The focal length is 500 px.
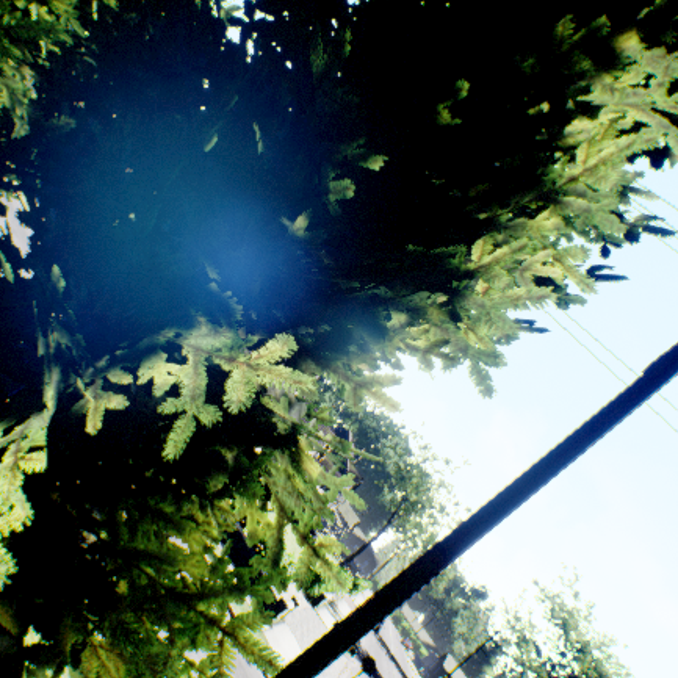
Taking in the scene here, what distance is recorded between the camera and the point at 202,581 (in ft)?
7.69

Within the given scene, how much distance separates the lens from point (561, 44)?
2859 millimetres

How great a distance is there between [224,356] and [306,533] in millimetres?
1736

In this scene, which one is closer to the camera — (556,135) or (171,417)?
(171,417)

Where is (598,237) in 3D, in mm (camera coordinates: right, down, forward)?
(1872, -748, 3705)

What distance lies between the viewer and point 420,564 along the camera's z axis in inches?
187

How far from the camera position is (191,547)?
250cm

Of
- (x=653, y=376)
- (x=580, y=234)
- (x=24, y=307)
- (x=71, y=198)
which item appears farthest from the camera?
(x=653, y=376)

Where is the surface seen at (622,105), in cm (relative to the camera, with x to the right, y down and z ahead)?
(189, -157, 338)

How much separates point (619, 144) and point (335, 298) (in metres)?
1.86

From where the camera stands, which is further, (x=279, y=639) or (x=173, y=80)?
(x=279, y=639)

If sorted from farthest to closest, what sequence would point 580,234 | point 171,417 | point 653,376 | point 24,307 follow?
point 653,376 → point 580,234 → point 171,417 → point 24,307

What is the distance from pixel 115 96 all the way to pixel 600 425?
16.7 ft

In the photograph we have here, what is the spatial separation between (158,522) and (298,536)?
4.33 ft

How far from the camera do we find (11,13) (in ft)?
17.2

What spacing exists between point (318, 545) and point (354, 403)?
1061 millimetres

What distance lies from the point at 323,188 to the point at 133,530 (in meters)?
2.00

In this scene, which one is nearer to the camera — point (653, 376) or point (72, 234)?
point (72, 234)

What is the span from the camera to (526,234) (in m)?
3.19

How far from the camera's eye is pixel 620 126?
3226 mm

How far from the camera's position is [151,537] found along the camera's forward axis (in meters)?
2.43

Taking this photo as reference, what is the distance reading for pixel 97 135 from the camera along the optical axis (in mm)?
3177

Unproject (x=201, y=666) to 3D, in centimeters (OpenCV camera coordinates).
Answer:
(-79, 185, 291)
